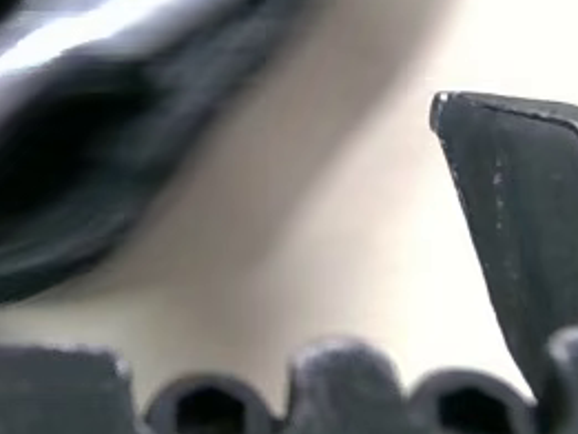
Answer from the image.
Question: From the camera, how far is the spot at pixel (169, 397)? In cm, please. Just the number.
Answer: 5.9

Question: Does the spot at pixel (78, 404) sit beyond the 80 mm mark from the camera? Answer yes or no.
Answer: no

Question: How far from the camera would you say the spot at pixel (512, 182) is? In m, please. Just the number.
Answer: 0.094

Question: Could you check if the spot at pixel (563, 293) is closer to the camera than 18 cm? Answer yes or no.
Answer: yes

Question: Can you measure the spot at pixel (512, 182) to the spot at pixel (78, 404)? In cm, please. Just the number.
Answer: 5.6

